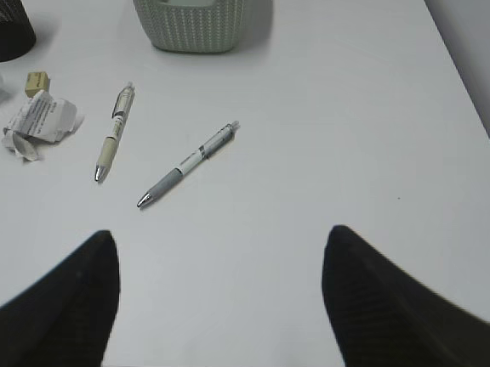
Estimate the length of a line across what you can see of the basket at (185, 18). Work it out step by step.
Real size ≈ 13.1 cm
Edge pixels: (139, 18), (248, 18)
Apparent size = 248 - 139 = 109 px
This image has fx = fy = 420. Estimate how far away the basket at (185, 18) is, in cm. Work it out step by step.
Depth = focal length × real size / apparent size = 420 × 13.1 / 109 = 50.5 cm
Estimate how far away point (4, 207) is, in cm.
39.5
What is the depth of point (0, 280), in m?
0.35
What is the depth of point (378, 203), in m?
0.39
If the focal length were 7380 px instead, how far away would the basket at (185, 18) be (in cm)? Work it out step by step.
Depth = focal length × real size / apparent size = 7380 × 13.1 / 109 = 887.0 cm
